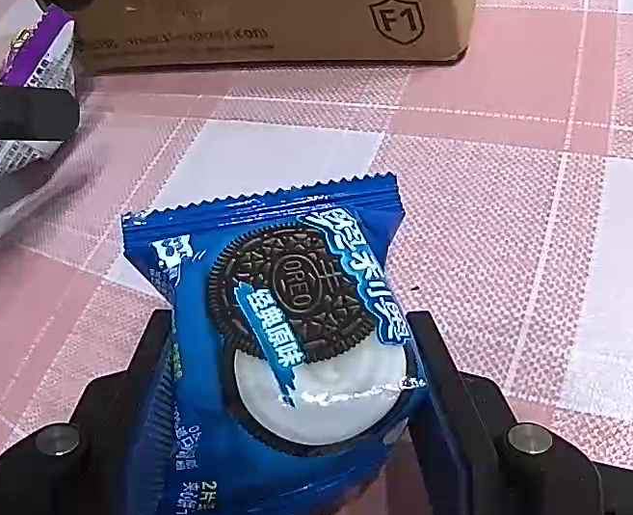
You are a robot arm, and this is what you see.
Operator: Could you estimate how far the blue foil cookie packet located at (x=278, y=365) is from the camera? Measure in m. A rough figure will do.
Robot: ~0.10 m.
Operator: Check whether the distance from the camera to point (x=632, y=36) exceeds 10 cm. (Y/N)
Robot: Y.
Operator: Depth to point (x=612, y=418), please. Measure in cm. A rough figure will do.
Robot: ~13 cm.
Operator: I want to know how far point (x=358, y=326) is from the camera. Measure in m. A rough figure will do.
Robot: ~0.11 m.
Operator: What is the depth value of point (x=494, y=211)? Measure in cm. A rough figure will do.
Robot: ~18 cm.
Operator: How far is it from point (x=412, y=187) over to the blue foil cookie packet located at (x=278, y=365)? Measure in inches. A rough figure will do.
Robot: ~4 in.
